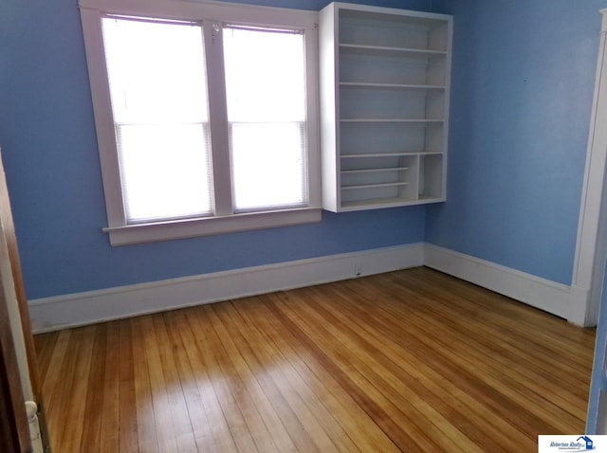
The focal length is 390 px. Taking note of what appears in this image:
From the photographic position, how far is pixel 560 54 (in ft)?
9.30

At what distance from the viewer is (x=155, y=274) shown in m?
3.31

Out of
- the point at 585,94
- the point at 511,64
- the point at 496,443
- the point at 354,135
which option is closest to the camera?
the point at 496,443

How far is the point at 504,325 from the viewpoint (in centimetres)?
293

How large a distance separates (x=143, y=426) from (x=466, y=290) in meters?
2.89

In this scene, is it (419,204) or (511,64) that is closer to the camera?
(511,64)

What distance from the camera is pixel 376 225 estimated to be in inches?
163

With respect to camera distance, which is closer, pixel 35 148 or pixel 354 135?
pixel 35 148

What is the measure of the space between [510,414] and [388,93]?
298cm

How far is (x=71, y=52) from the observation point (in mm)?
2797

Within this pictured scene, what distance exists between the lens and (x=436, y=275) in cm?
409

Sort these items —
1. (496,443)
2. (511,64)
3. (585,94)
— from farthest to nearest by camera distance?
(511,64) > (585,94) > (496,443)

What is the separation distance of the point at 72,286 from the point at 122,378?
110cm

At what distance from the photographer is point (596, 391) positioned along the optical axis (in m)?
0.72

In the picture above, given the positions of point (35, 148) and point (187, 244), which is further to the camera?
point (187, 244)

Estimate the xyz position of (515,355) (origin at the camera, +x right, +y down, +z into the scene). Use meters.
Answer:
(1.37, 0.84, 2.51)

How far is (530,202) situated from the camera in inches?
125

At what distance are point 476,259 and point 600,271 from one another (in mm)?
1065

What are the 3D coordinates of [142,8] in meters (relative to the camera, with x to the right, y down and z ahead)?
(-1.19, -1.61, 2.87)

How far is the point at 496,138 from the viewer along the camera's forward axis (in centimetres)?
339

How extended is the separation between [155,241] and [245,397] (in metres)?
1.63

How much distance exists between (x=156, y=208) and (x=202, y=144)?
655 mm

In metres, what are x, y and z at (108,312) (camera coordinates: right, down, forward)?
(-1.60, 0.70, 3.19)
